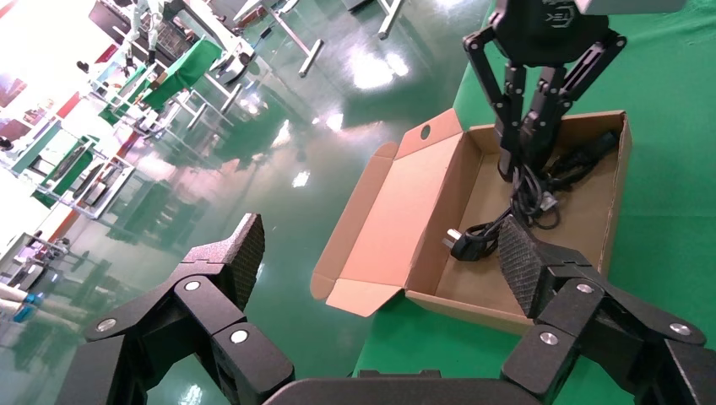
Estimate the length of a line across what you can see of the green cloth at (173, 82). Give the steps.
Physical span ≈ 107.7 cm
Edge pixels: (150, 106), (213, 44)
Span in the image = √((213 - 150)² + (106 - 44)²) = 88 px
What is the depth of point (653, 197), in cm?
35.8
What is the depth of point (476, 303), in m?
0.407
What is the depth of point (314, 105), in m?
2.881
